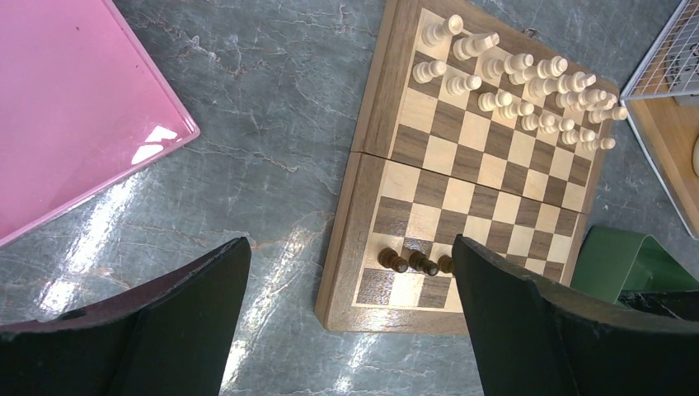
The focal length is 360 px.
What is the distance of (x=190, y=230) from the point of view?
0.253 m

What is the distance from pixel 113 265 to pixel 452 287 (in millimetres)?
271

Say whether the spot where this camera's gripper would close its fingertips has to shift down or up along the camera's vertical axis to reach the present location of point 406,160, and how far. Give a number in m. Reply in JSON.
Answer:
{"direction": "up", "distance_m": 0.050}

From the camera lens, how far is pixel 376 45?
287 millimetres

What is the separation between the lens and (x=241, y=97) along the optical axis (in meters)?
0.255

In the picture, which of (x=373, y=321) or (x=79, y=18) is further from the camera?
(x=373, y=321)

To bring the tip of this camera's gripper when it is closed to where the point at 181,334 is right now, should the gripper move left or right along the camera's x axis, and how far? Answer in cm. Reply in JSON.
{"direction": "left", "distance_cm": 4.2}

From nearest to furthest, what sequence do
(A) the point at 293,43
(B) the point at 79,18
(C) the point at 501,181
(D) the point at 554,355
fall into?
1. (D) the point at 554,355
2. (B) the point at 79,18
3. (A) the point at 293,43
4. (C) the point at 501,181

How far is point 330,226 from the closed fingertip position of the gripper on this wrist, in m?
0.148

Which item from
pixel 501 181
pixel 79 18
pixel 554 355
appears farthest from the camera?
pixel 501 181

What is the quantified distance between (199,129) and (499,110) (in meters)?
0.252

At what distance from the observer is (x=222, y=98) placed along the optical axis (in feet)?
0.818

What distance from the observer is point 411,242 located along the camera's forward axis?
0.988 ft

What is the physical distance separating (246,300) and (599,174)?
0.430 m

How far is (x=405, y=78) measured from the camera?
0.908 feet

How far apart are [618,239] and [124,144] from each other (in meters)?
0.491

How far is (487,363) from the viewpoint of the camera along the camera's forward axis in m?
0.112

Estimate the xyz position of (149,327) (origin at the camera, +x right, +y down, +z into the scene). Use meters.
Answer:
(-0.044, 0.027, 0.075)

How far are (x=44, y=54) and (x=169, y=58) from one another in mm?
65

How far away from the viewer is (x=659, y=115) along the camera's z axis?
1.455ft

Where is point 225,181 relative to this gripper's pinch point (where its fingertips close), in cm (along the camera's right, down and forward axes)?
(-9.2, -3.1, 10.9)

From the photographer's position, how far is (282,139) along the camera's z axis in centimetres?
27.1

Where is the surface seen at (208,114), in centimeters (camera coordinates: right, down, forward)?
(-10.2, -5.9, 24.7)

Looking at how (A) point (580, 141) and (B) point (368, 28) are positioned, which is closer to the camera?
(B) point (368, 28)

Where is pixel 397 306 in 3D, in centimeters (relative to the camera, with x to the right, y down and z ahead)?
(3.7, 9.3, 30.6)

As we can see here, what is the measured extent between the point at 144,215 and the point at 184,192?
29 mm

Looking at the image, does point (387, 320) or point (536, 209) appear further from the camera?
point (536, 209)
